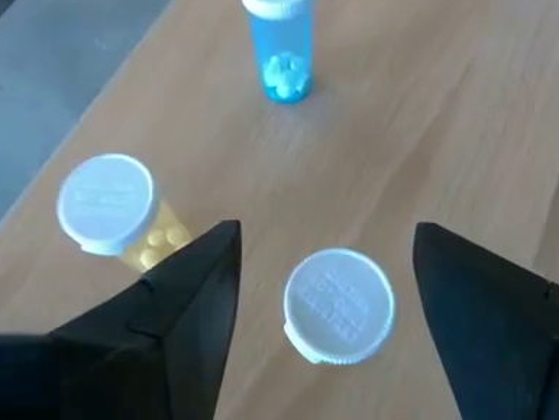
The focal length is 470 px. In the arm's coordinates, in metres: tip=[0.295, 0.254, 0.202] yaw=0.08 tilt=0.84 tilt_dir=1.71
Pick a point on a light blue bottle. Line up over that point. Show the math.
Light blue bottle: pixel (280, 22)
Where the gripper would land: (337, 255)
Error right in the picture ~ -0.016 m
Error up in the picture ~ 0.087 m
Picture right, in the arm's axes = (cos(yaw), sin(yaw)) = (cos(0.08), sin(0.08)) = (0.997, 0.080)
Picture up, in the arm's axes = (-sin(yaw), cos(yaw)) = (-0.080, 0.997)
Move = error right * picture right + error up * picture up = -0.016 * (0.997, 0.080) + 0.087 * (-0.080, 0.997) = (-0.023, 0.085) m
New position = tip + move = (0.295, 0.254) + (-0.023, 0.085) = (0.272, 0.339) m
Length of the move = sqrt((-0.023)**2 + 0.085**2) = 0.088 m
Lined up already (within 0.02 m)? 0.088 >= 0.02, so no
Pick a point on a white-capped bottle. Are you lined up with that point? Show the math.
White-capped bottle: pixel (338, 307)
Where the gripper would land: (337, 255)
Error right in the picture ~ -0.001 m
Error up in the picture ~ -0.013 m
Picture right, in the arm's axes = (cos(yaw), sin(yaw)) = (cos(0.08), sin(0.08)) = (0.997, 0.080)
Picture up, in the arm's axes = (-sin(yaw), cos(yaw)) = (-0.080, 0.997)
Move = error right * picture right + error up * picture up = -0.001 * (0.997, 0.080) + (-0.013) * (-0.080, 0.997) = (0.000, -0.013) m
New position = tip + move = (0.295, 0.254) + (0.000, -0.013) = (0.295, 0.241) m
Length of the move = sqrt(0.000**2 + (-0.013)**2) = 0.013 m
Lined up (within 0.02 m)? 0.013 < 0.02, so yes
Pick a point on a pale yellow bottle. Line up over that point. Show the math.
Pale yellow bottle: pixel (115, 209)
Where the gripper would land: (337, 255)
Error right in the picture ~ -0.059 m
Error up in the picture ~ 0.014 m
Picture right, in the arm's axes = (cos(yaw), sin(yaw)) = (cos(0.08), sin(0.08)) = (0.997, 0.080)
Picture up, in the arm's axes = (-sin(yaw), cos(yaw)) = (-0.080, 0.997)
Move = error right * picture right + error up * picture up = -0.059 * (0.997, 0.080) + 0.014 * (-0.080, 0.997) = (-0.060, 0.009) m
New position = tip + move = (0.295, 0.254) + (-0.060, 0.009) = (0.235, 0.263) m
Length of the move = sqrt((-0.060)**2 + 0.009**2) = 0.061 m
Lined up already (within 0.02 m)? 0.061 >= 0.02, so no
